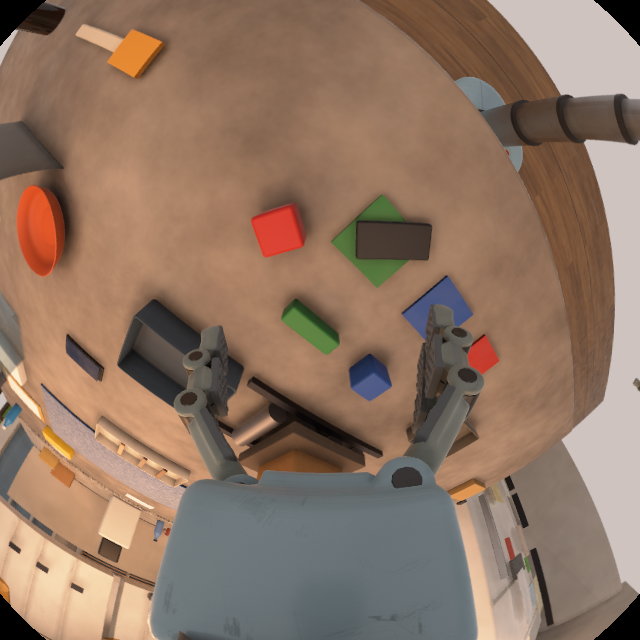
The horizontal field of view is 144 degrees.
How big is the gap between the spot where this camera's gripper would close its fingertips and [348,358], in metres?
0.28

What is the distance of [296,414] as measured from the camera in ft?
1.51

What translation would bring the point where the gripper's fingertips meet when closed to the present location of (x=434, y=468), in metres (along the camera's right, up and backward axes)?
(0.029, -0.031, 0.088)

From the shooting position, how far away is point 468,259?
321 mm

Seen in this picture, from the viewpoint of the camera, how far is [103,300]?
35.8 centimetres

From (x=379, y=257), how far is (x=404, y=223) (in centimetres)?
5.5

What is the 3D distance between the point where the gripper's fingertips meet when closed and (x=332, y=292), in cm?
21.4

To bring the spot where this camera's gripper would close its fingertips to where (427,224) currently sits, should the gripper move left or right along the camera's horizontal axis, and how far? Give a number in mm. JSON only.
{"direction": "right", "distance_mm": 135}

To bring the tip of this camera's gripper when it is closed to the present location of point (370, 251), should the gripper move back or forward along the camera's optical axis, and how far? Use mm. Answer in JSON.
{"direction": "forward", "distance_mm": 162}

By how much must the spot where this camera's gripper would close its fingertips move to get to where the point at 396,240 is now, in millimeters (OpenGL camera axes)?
(94, 111, -154)

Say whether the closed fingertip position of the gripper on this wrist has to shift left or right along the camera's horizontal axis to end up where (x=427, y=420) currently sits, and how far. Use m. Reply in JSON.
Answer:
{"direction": "right", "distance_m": 0.030}

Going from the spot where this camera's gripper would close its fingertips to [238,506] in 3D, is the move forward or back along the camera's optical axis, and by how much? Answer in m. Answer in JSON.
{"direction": "back", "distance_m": 0.103}

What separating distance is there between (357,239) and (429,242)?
96 mm

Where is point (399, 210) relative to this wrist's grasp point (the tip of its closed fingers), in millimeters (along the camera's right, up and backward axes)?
(99, 150, -147)

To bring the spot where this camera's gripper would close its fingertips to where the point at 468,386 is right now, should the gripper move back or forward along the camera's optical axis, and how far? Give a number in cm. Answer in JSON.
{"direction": "back", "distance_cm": 7.0}

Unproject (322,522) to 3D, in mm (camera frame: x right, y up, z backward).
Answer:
(1, -41, -40)

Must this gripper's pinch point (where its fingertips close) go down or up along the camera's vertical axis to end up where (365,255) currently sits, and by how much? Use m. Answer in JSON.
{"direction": "up", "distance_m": 0.092}

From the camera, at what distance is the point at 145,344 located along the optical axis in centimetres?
39.9

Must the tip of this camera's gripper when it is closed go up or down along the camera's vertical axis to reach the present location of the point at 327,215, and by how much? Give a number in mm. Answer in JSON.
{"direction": "up", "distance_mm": 141}

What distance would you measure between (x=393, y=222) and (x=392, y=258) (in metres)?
0.05
